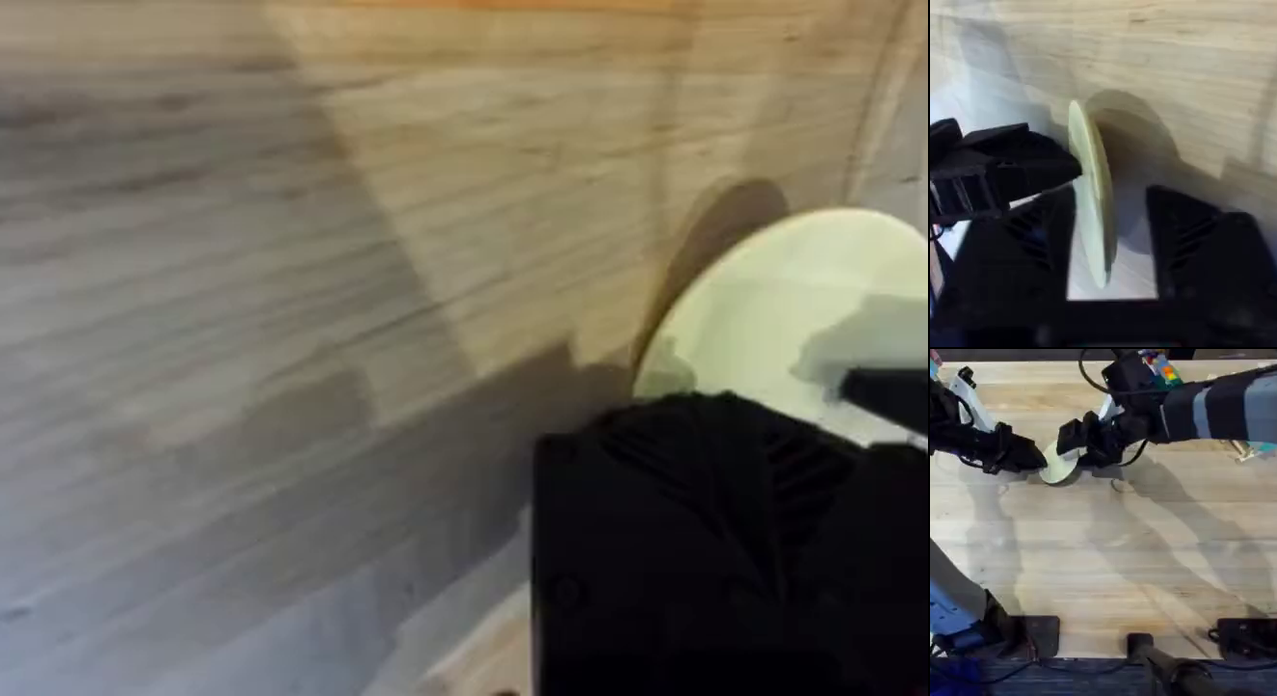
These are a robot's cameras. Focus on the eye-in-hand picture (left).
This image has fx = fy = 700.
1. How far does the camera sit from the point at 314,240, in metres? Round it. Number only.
0.11
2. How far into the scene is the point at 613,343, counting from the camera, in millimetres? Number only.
179
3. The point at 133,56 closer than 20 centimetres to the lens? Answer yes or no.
yes
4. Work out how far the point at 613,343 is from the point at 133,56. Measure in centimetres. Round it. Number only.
13
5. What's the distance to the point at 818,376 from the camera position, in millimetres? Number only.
203
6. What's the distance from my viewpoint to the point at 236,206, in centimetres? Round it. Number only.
10
